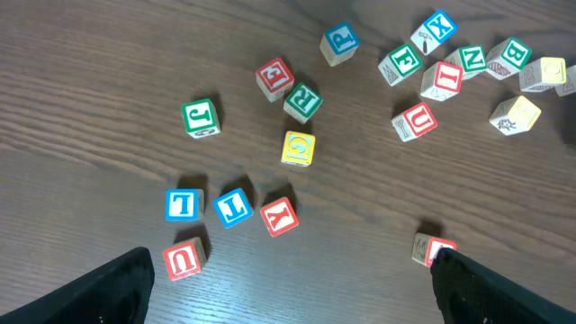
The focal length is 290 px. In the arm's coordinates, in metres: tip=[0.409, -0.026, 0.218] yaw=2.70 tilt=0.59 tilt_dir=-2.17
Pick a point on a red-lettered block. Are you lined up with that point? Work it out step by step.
Red-lettered block: pixel (279, 215)
Going straight down, the gripper lands at: (268, 221)
Error right in the picture: about 0.010 m
Error up in the picture: about 0.006 m
Picture right, in the arm's axes = (cos(yaw), sin(yaw)) = (cos(2.70), sin(2.70)) = (-0.904, 0.427)
Picture up, in the arm's axes = (-sin(yaw), cos(yaw)) = (-0.427, -0.904)
Move = error right * picture right + error up * picture up = 0.010 * (-0.904, 0.427) + 0.006 * (-0.427, -0.904) = (-0.012, -0.001) m
Target = tip + move = (0.409, -0.026) + (-0.012, -0.001) = (0.397, -0.027) m
Distance to move = sqrt((-0.012)^2 + (-0.001)^2) = 0.012 m
Lined up (within 0.02 m)? 0.012 < 0.02, so yes
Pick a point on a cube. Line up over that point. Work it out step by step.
Cube: pixel (400, 63)
Going straight down, the gripper lands at: (268, 221)
Error right in the picture: about 0.137 m
Error up in the picture: about 0.166 m
Picture right, in the arm's axes = (cos(yaw), sin(yaw)) = (cos(2.70), sin(2.70)) = (-0.904, 0.427)
Picture up, in the arm's axes = (-sin(yaw), cos(yaw)) = (-0.427, -0.904)
Move = error right * picture right + error up * picture up = 0.137 * (-0.904, 0.427) + 0.166 * (-0.427, -0.904) = (-0.195, -0.092) m
Target = tip + move = (0.409, -0.026) + (-0.195, -0.092) = (0.214, -0.118) m
Distance to move = sqrt((-0.195)^2 + (-0.092)^2) = 0.216 m
Lined up already (within 0.02 m)? 0.216 >= 0.02, so no
